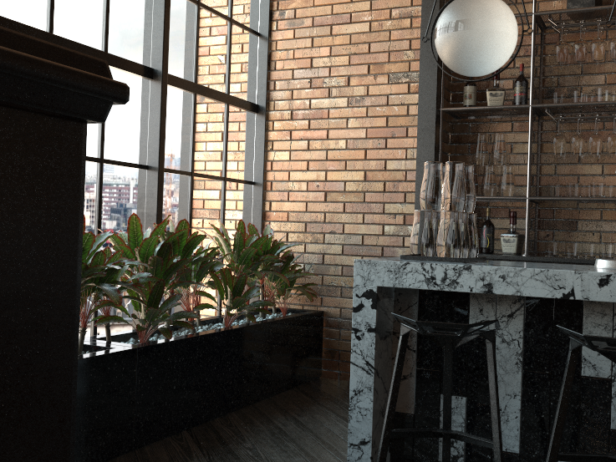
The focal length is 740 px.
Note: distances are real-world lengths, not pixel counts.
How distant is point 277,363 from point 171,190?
123cm

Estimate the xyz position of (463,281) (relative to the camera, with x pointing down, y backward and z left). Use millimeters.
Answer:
(188, -2746, -574)

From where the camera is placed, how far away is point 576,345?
2416 mm

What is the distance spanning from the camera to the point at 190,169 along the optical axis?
4617mm

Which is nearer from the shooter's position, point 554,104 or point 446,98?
point 554,104

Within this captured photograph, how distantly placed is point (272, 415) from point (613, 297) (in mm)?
2082

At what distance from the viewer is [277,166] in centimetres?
528

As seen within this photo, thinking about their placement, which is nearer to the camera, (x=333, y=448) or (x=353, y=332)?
(x=353, y=332)

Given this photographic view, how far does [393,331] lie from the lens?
3.08 m

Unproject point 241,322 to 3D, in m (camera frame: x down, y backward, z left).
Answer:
(0.57, -4.62, 0.41)

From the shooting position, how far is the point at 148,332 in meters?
3.48

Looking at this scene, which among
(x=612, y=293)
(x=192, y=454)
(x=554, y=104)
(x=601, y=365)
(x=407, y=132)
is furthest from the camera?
(x=407, y=132)

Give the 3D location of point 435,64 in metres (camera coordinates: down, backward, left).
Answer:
(-1.08, -4.79, -0.82)

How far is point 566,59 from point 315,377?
2588 millimetres

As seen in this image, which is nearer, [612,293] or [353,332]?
[612,293]

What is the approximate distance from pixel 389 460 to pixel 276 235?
2448 millimetres

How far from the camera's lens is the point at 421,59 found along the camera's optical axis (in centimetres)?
483

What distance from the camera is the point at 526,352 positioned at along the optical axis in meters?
2.85

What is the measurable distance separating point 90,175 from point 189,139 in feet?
3.01

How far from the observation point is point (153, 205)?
165 inches

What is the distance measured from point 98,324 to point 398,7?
2929 millimetres

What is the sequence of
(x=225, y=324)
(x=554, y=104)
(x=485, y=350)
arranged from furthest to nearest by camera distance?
1. (x=554, y=104)
2. (x=225, y=324)
3. (x=485, y=350)

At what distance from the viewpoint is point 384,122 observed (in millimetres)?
4941
